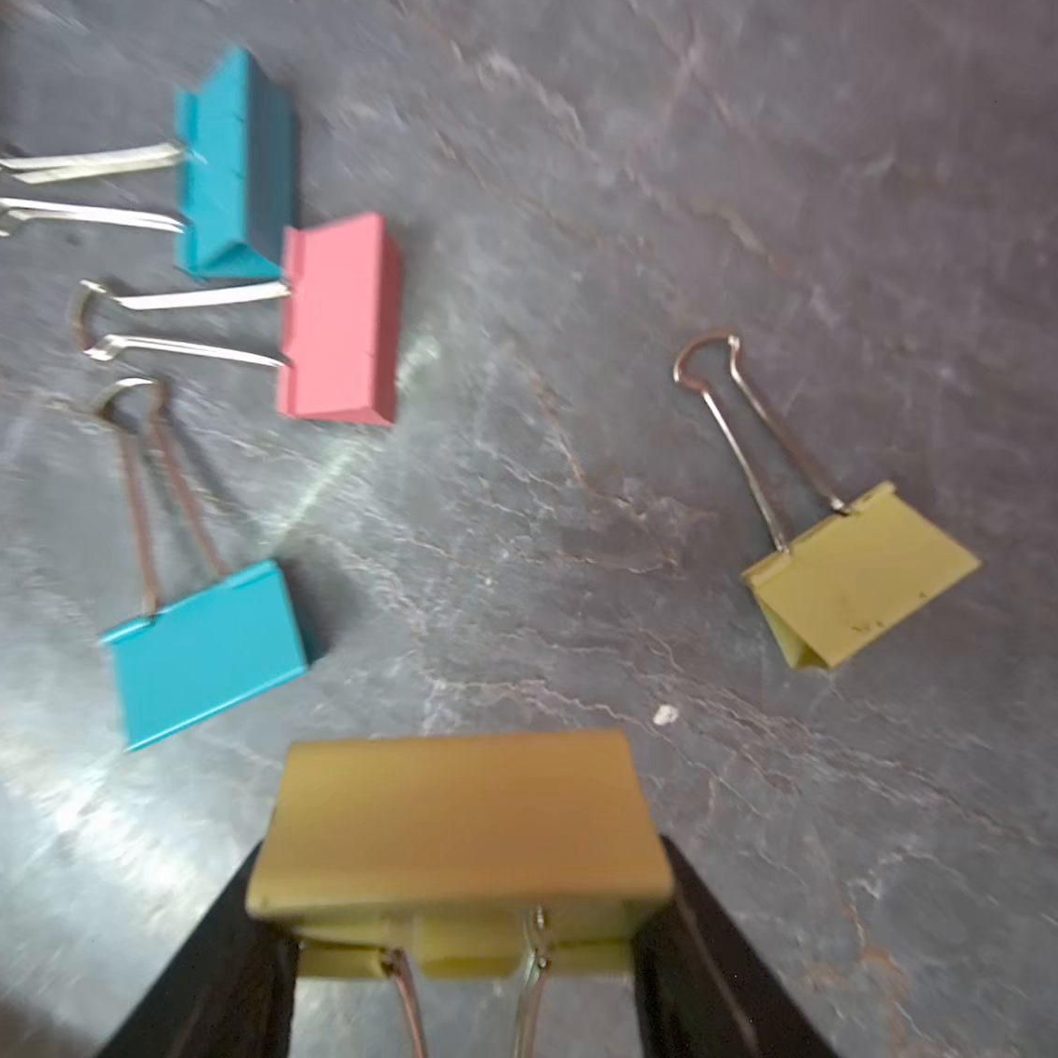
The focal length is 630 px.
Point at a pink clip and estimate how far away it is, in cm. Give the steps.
Location: (343, 261)
Endpoints: (336, 420), (344, 220)
Size in pixels = √((344 − 336)² + (420 − 220)²) = 200 px
Physical size ≈ 5.3 cm
Depth = focal length × physical size / size in pixels = 630 × 5.3 / 200 = 16.7 cm
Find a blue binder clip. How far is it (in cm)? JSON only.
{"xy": [231, 149], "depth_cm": 17.6}
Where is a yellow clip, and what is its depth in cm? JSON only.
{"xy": [838, 582], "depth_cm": 17.9}
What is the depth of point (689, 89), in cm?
20.0
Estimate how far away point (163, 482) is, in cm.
19.3
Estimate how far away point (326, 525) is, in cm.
19.4
